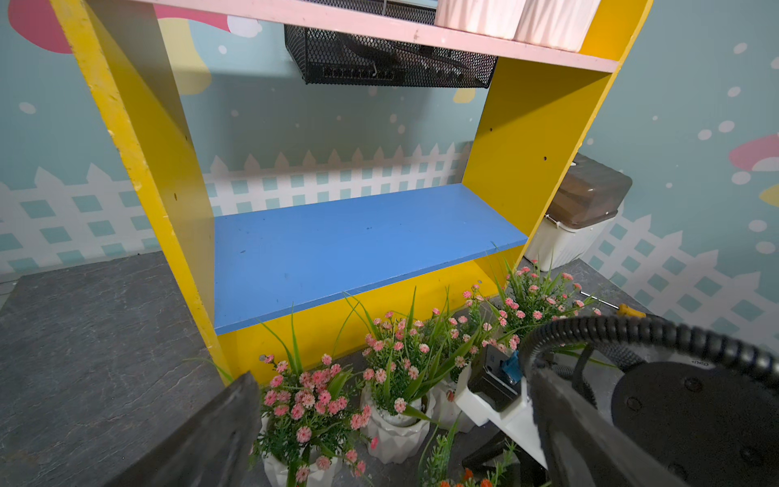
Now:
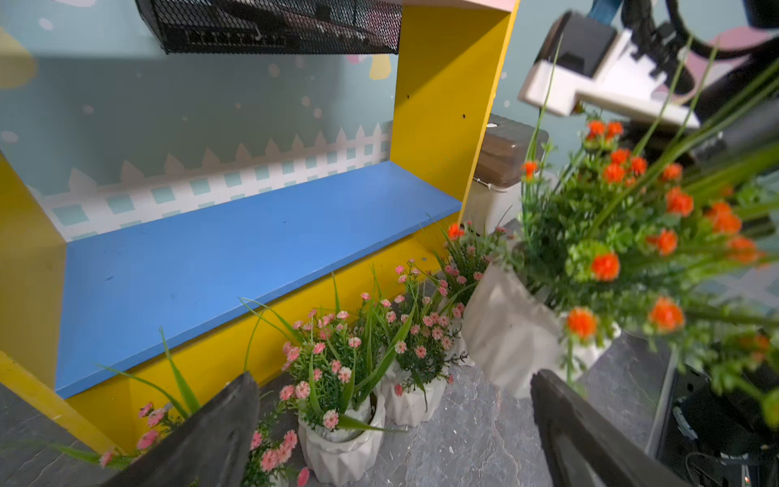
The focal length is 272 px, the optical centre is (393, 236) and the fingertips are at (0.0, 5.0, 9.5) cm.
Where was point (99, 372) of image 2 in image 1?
[239, 323]
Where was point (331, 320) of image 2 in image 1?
[407, 325]
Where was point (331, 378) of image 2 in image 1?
[402, 372]
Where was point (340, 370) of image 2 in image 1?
[410, 368]
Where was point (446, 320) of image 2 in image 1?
[502, 348]
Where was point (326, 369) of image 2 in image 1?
[399, 364]
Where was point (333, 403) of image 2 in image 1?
[399, 393]
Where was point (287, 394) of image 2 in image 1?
[369, 375]
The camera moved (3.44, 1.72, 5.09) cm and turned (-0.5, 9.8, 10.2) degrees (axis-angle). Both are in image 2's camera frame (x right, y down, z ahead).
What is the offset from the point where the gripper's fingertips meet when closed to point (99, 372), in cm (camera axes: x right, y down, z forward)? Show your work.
Match in image 1: (239, 323)
Lens distortion: small
With the camera's turn undone = (239, 323) rotated by (0.5, -9.8, -10.2) degrees = (192, 364)
Disparity in x = 192 − 99 = 93 px
Pixels from centre = 192 − 393 = -201 px
Depth = (focal length × move right − pixels from centre × move ahead) ÷ disparity = (272 × 3.44 − (-201) × 5.09) ÷ 93 = (935.68 − (-1023.09)) ÷ 93 = 1958.77 ÷ 93 = 21.1 cm
Right of the camera ≈ -22.8 cm
Down from the camera ≈ 10.0 cm
Offset = (right, down, depth) − fingertips = (-22.8, 10.0, 21.1) − (0.0, 5.0, 9.5) = (-22.8, 5.0, 11.6) cm
Would the fingertips close on that exact spot? no
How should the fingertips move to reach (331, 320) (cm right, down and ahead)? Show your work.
Match in image 1: (407, 325)
Lens distortion: small
With the camera's turn undone = (407, 325) rotated by (0.5, -9.8, -10.2) degrees = (376, 323)
Disparity in x = 376 − 331 = 45 px
Pixels from centre = 376 − 393 = -17 px
Depth = (focal length × move right − pixels from centre × move ahead) ÷ disparity = (272 × 3.44 − (-17) × 5.09) ÷ 45 = (935.68 − (-86.53)) ÷ 45 = 1022.21 ÷ 45 = 22.7 cm
Right of the camera ≈ -5.2 cm
Down from the camera ≈ 6.6 cm
Offset = (right, down, depth) − fingertips = (-5.2, 6.6, 22.7) − (0.0, 5.0, 9.5) = (-5.2, 1.6, 13.2) cm
Would the fingertips close on that exact spot? no
